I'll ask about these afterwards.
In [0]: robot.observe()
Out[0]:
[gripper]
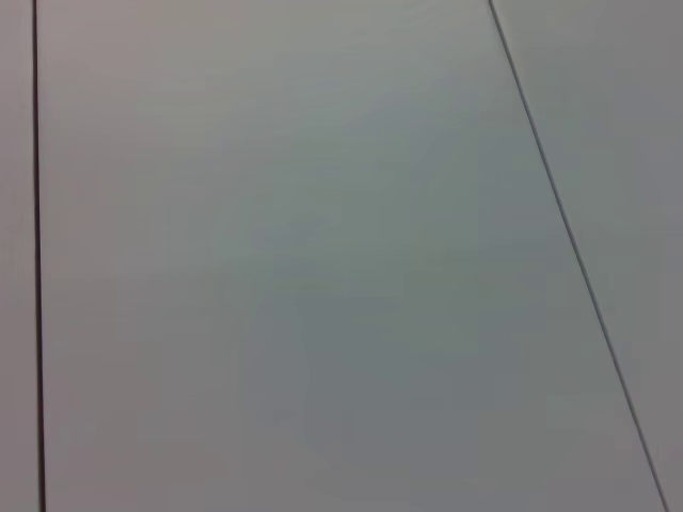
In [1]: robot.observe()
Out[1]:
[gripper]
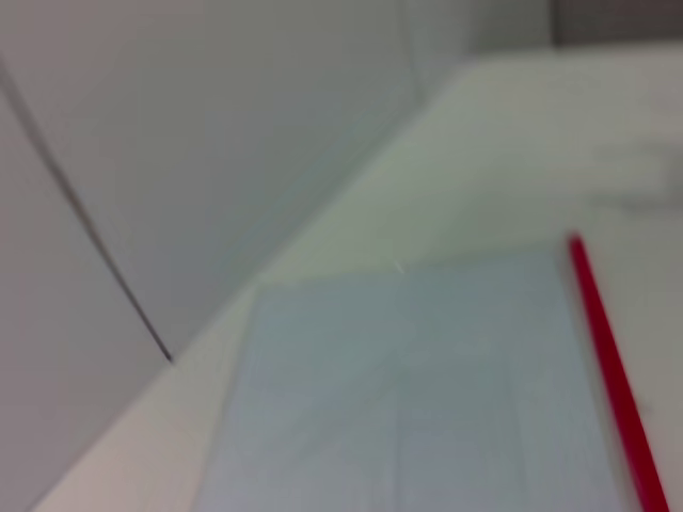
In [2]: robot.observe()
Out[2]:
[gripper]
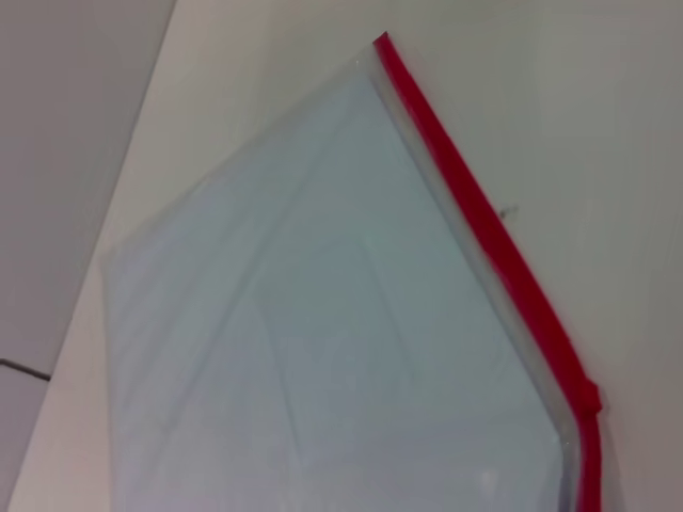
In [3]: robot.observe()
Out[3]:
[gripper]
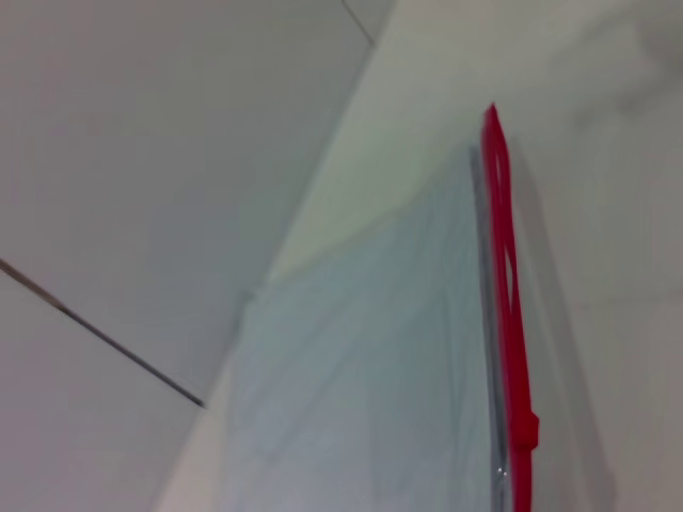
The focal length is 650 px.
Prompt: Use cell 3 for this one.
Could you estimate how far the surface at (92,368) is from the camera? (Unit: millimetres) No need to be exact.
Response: 375mm

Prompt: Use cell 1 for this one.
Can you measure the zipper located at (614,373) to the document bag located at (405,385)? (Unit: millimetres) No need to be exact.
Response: 108mm

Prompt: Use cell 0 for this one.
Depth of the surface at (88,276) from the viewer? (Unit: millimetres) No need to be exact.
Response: 455mm

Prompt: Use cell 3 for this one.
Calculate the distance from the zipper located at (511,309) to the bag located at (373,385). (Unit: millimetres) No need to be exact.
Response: 80mm

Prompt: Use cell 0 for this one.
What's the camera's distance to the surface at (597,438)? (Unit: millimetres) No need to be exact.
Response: 479mm

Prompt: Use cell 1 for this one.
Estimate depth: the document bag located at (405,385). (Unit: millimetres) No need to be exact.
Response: 365mm

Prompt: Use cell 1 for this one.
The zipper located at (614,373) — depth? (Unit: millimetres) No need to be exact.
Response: 334mm

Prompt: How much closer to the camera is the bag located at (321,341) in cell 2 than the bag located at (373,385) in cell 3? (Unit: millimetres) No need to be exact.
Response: 45mm

